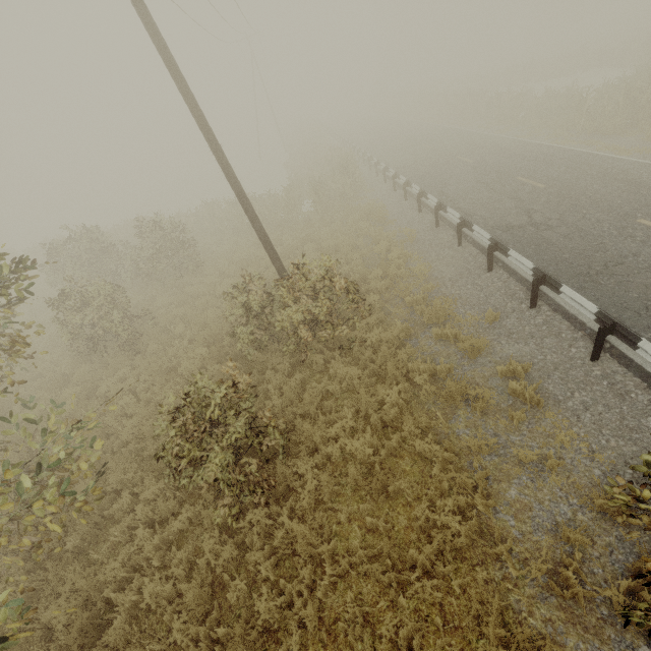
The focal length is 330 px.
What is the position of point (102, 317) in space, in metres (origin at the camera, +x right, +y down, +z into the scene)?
(-7.89, -0.27, 11.50)

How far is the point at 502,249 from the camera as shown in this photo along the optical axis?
8.94 m

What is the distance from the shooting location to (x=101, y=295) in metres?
11.2

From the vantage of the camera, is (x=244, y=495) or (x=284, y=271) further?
(x=284, y=271)

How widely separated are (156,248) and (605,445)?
1620 cm

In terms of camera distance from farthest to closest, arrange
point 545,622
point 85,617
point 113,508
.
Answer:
point 113,508 → point 85,617 → point 545,622

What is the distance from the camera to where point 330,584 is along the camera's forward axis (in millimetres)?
4887

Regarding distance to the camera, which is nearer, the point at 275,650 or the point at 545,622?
the point at 545,622

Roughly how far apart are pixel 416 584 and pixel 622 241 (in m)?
9.73

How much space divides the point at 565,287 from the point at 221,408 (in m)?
7.57

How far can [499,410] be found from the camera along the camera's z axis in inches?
242

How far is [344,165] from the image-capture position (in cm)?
1934

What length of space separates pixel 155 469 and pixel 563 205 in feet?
47.3

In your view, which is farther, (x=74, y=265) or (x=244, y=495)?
(x=74, y=265)

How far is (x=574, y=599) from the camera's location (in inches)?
156

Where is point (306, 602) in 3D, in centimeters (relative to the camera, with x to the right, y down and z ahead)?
(-28, 406, 477)

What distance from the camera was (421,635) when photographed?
420cm

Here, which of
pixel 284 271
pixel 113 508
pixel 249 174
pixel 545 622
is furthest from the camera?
pixel 249 174

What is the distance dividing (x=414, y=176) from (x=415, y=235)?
26.8 feet

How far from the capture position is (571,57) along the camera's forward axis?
3138cm

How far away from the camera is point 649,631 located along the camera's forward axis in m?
2.90

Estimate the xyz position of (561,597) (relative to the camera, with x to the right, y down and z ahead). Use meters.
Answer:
(2.90, 3.34, 3.99)
